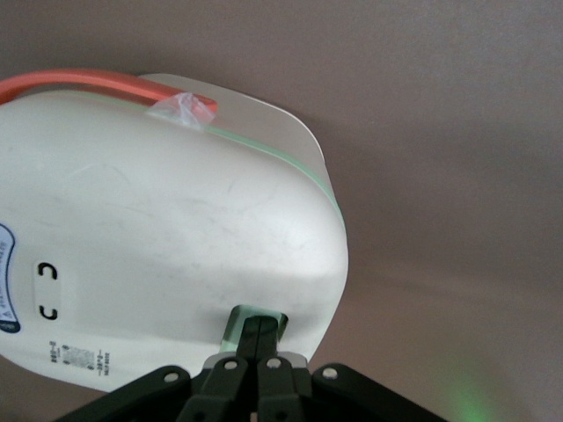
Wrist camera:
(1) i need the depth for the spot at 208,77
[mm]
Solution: The depth is 281 mm.
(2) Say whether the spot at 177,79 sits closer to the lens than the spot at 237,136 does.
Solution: no
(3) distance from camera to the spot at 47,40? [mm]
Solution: I'd say 275 mm.
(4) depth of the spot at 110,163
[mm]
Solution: Looks like 128 mm.
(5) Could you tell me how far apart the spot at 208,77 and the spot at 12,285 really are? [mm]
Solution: Close to 205 mm.
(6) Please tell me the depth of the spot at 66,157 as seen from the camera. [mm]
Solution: Roughly 126 mm from the viewpoint.
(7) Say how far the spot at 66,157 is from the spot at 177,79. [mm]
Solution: About 170 mm, straight-line.
